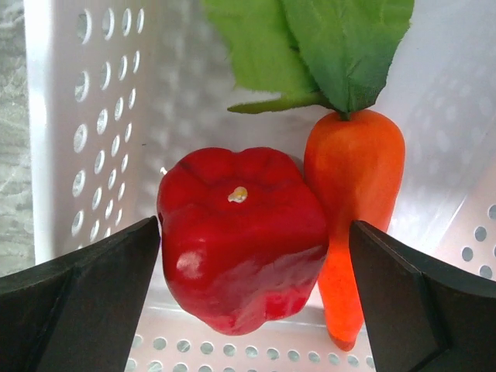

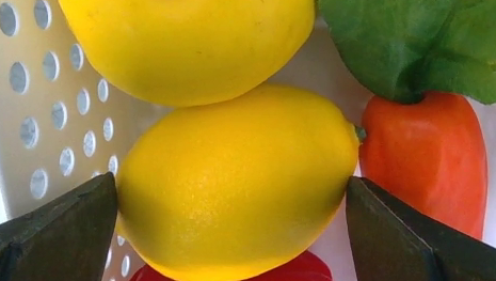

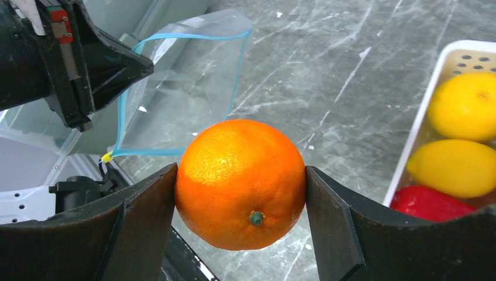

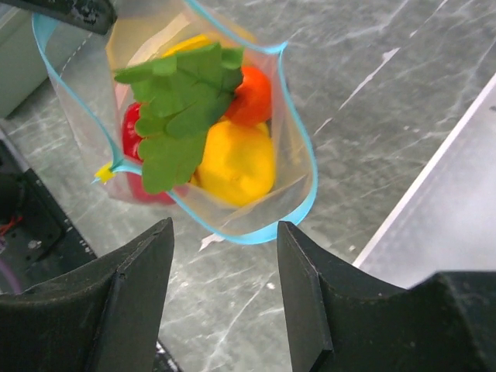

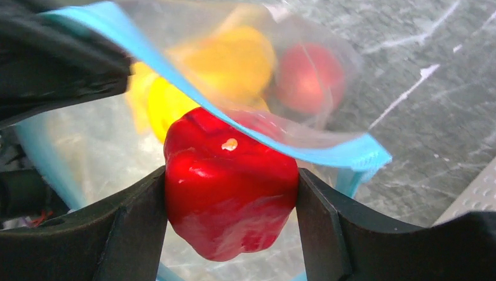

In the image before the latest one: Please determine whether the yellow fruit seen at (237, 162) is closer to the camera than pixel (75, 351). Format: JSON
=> {"answer": false}
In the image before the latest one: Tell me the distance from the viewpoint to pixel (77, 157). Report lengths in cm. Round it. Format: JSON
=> {"answer_cm": 45}
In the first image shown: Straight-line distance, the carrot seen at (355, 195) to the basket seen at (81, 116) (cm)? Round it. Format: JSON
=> {"answer_cm": 11}
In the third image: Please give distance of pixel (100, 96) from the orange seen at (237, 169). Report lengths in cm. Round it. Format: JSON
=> {"answer_cm": 18}
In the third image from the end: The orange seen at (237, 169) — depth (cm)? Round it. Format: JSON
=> {"answer_cm": 12}
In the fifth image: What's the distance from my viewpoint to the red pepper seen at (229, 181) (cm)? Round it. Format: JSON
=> {"answer_cm": 12}
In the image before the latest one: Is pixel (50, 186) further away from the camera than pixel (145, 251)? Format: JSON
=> {"answer": true}
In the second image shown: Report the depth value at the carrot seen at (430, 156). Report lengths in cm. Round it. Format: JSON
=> {"answer_cm": 14}
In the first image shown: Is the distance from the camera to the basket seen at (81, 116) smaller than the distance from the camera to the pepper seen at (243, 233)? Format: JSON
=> {"answer": true}
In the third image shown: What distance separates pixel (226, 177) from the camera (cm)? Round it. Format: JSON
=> {"answer_cm": 12}
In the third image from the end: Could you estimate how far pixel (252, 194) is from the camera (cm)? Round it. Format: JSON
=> {"answer_cm": 12}
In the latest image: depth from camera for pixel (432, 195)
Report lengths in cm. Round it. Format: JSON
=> {"answer_cm": 30}
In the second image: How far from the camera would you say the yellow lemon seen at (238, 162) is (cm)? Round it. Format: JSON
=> {"answer_cm": 14}
